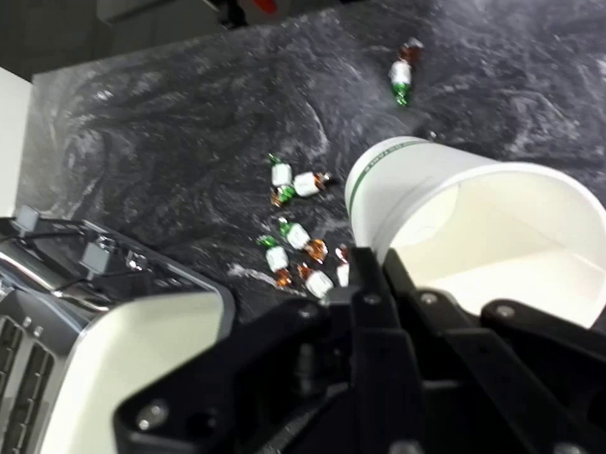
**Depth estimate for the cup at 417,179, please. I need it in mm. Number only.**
170

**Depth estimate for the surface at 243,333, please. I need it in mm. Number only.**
111

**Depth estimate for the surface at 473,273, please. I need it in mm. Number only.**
205

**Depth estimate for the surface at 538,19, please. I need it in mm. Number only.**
379

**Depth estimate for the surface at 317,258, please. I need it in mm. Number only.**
446

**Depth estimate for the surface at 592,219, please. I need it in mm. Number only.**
165

